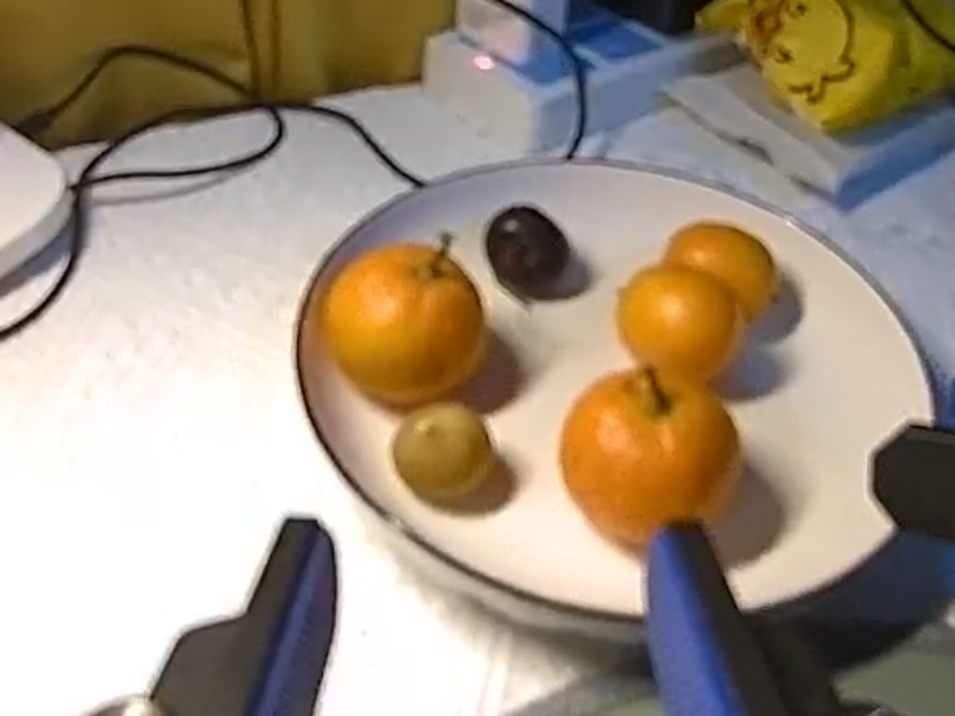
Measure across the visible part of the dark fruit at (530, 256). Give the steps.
Physical span: about 2.9 cm
Edges: (493, 219), (559, 285)
Span in the image = sqrt((559 - 493)^2 + (285 - 219)^2) = 93 px
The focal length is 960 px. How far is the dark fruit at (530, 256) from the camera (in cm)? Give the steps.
Depth = focal length * physical span / span in the image = 960 * 2.9 / 93 = 29.9 cm
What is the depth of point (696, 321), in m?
0.26
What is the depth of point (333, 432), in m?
0.23
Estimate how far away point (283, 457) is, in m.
0.25
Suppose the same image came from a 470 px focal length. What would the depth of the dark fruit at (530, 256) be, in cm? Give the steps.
Depth = focal length * physical span / span in the image = 470 * 2.9 / 93 = 14.7 cm
